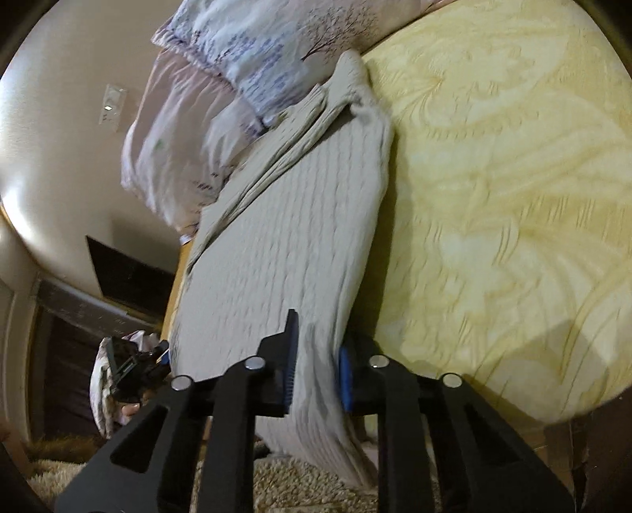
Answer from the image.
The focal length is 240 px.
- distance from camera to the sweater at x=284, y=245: 19.7 centimetres
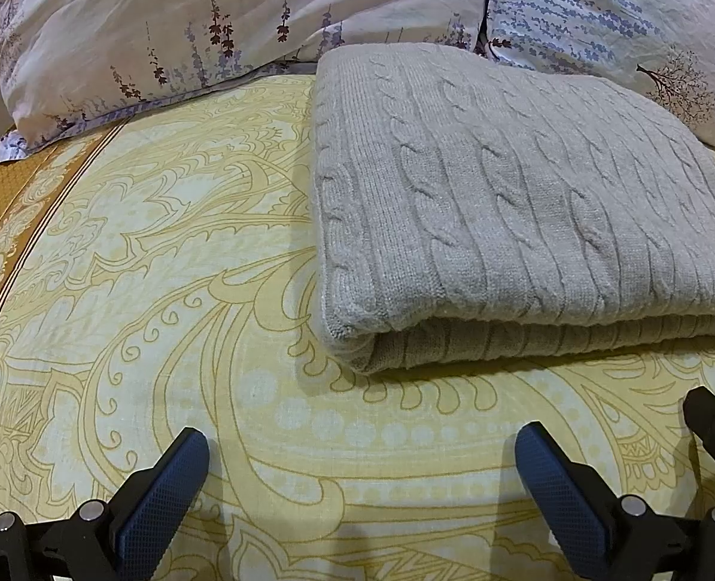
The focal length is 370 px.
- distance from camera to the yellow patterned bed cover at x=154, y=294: 13.5 centimetres
